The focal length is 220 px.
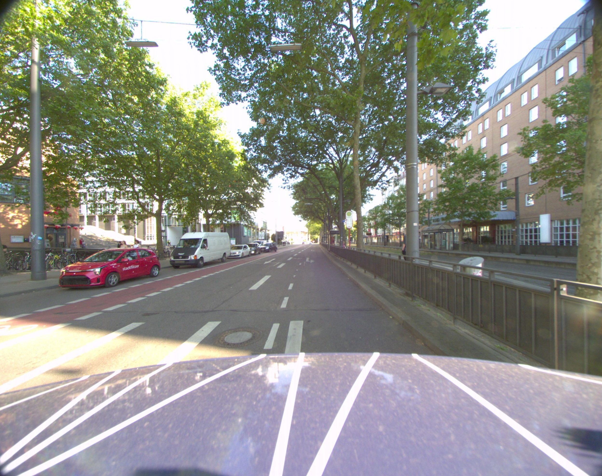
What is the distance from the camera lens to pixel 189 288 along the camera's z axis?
27.6 ft

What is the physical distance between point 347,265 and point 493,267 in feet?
28.6

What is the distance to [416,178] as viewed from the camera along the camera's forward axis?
5180mm

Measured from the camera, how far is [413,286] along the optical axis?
187 inches

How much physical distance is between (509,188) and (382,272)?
39053 millimetres

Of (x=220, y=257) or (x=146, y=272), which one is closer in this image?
(x=146, y=272)

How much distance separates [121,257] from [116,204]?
1454 cm

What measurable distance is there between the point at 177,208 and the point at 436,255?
33.8 metres

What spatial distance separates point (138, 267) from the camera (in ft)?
31.8

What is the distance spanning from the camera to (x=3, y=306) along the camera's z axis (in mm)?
6566

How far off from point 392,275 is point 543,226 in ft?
115

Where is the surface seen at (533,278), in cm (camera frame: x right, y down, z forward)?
(1007, 175, 943)

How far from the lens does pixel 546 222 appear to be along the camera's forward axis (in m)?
27.1

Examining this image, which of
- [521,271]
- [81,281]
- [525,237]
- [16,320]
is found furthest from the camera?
[525,237]

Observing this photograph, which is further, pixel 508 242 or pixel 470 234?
pixel 470 234

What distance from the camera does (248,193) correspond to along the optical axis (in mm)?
32414

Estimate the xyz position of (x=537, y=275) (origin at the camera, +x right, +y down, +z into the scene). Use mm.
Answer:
(10901, 1734, 10033)

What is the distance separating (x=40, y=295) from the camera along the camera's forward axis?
25.8 ft

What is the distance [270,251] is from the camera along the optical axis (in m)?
35.6

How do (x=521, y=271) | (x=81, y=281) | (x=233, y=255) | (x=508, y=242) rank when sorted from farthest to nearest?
(x=508, y=242)
(x=233, y=255)
(x=521, y=271)
(x=81, y=281)

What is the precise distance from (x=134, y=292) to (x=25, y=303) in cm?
282

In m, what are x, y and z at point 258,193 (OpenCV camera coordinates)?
(-7.01, -7.31, 36.61)

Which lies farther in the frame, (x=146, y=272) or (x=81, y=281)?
(x=146, y=272)
